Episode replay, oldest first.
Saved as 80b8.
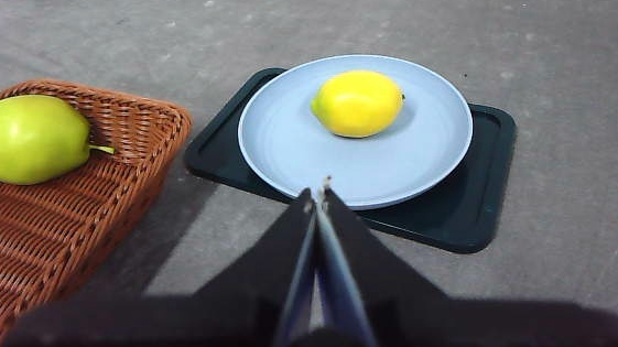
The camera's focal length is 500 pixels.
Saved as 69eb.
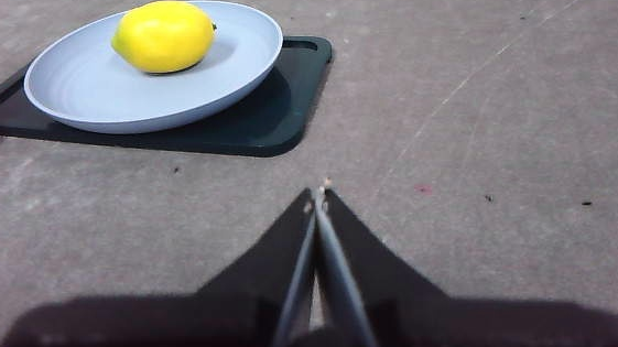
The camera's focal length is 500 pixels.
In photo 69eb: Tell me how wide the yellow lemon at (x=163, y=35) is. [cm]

roughly 7.7 cm

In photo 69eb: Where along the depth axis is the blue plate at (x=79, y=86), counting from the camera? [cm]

Estimated at 40.1 cm.

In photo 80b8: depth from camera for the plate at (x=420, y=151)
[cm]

Somewhere near 41.6 cm.

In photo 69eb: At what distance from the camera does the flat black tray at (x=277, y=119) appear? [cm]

That's 35.3 cm.

